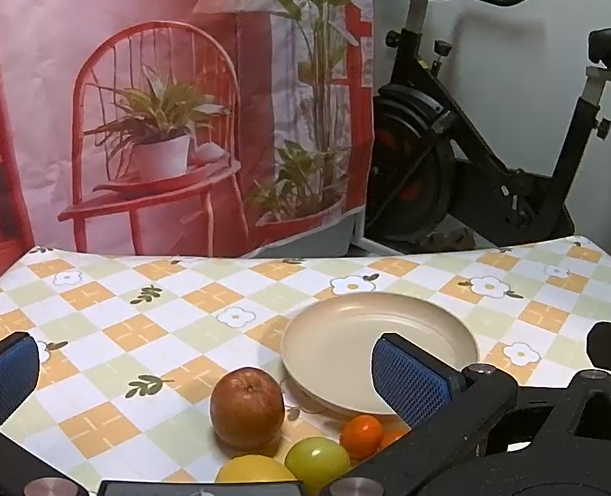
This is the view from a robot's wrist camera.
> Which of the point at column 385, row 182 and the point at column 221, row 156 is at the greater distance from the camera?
point at column 385, row 182
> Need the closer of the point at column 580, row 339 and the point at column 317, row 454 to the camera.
point at column 317, row 454
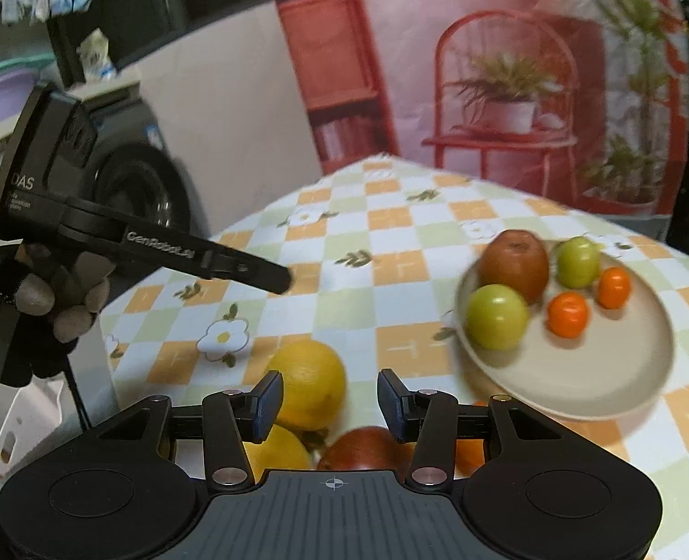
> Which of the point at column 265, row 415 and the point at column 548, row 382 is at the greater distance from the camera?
point at column 548, row 382
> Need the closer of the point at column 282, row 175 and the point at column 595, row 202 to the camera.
point at column 595, row 202
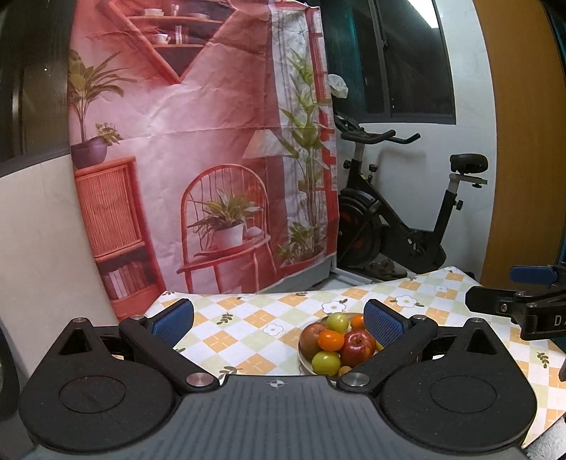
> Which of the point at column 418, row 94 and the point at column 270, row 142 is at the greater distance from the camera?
point at column 418, row 94
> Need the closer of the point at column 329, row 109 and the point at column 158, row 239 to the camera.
point at column 158, row 239
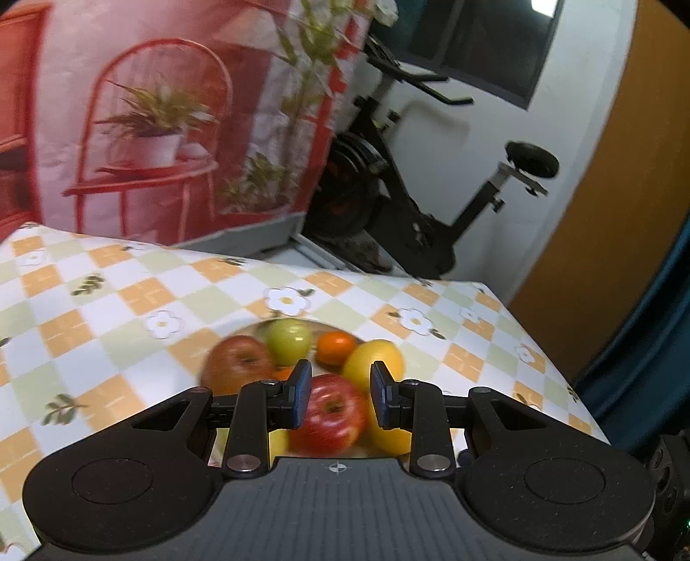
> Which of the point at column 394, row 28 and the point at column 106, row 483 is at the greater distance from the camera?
point at column 394, row 28
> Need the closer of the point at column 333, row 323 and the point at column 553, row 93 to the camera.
point at column 333, row 323
